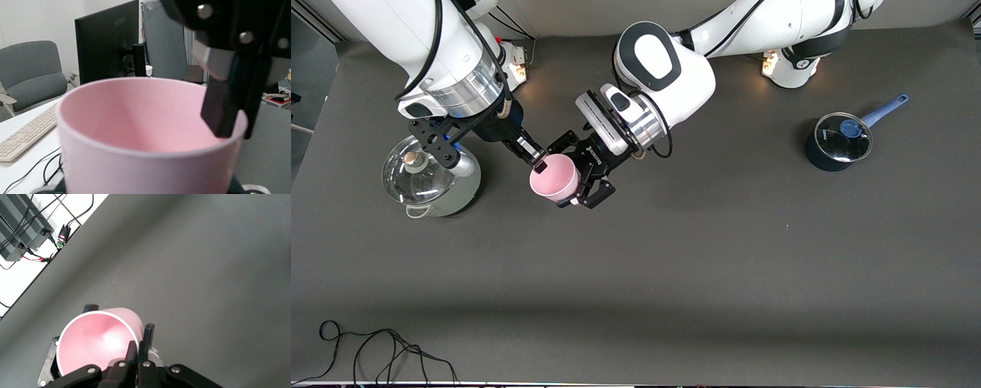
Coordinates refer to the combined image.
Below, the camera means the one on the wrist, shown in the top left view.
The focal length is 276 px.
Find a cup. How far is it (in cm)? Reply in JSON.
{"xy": [147, 164], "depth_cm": 8.3}
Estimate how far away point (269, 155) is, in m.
0.89
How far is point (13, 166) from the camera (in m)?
0.87
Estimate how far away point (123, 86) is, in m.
0.14
